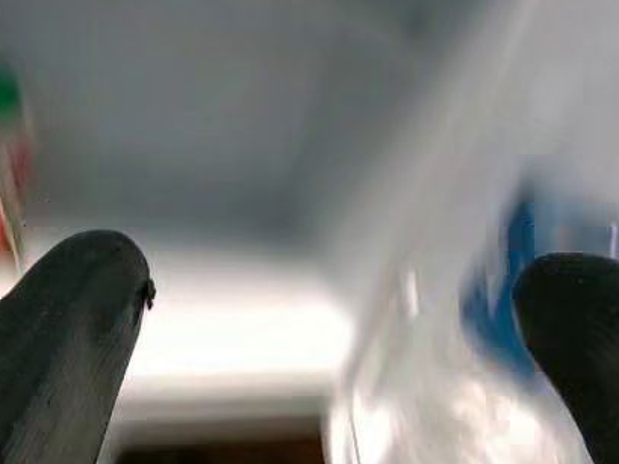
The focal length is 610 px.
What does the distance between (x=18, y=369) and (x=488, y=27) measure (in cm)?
28.2

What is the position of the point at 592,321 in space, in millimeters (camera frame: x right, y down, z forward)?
(39, 12, 84)

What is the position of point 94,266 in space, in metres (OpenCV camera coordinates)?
(-0.030, 0.005, 0.082)

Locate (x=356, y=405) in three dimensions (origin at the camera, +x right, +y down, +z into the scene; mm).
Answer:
(24, 90, 315)

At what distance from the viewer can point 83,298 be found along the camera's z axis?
0.248 feet

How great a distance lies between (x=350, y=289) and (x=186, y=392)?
0.440 ft

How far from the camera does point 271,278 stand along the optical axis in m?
0.395

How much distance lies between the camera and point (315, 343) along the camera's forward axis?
1.148 feet

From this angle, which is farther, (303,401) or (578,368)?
(303,401)

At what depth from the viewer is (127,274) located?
91 mm

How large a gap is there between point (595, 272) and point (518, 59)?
0.683 ft

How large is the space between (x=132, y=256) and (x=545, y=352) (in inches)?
2.64

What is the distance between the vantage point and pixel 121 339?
89mm

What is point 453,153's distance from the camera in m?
0.306

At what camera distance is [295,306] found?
14.81 inches

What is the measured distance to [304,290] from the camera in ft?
1.290

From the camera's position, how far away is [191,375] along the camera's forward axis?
302 millimetres

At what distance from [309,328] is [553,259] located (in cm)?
27.1

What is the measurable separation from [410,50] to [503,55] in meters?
0.077
